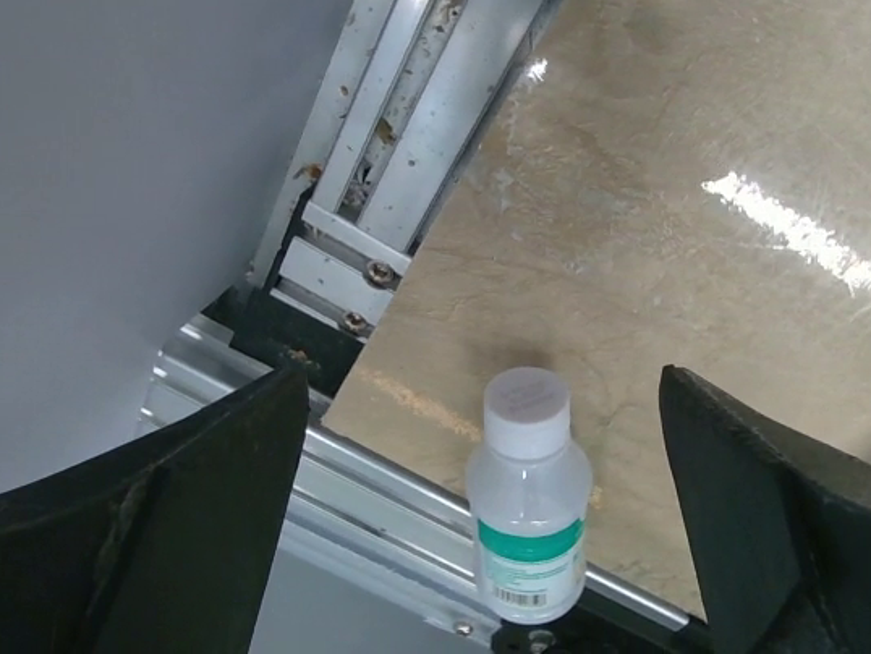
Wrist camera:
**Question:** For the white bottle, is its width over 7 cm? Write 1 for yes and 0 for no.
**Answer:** 0

